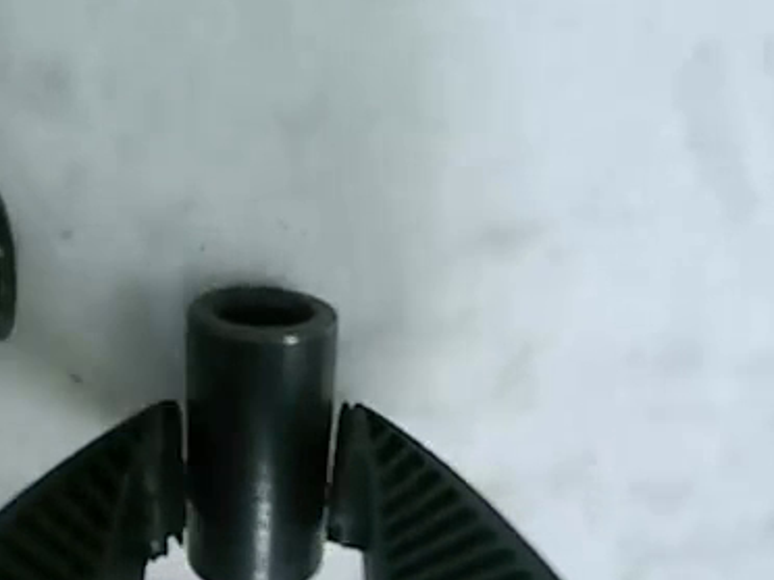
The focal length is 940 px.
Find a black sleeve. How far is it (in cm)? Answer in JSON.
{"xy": [263, 354], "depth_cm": 11.6}
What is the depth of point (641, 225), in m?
0.132
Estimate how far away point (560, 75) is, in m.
0.126
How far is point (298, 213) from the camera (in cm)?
12.7
